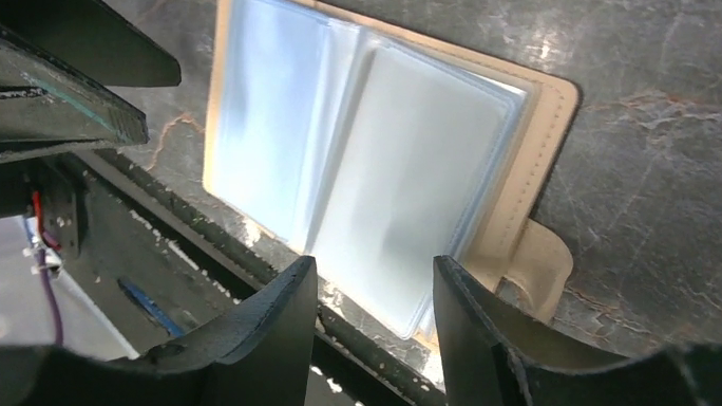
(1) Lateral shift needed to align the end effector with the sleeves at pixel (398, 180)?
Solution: Right by 8 mm.
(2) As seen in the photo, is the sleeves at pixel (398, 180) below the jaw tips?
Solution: No.
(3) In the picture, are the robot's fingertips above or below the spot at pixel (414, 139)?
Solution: Below.
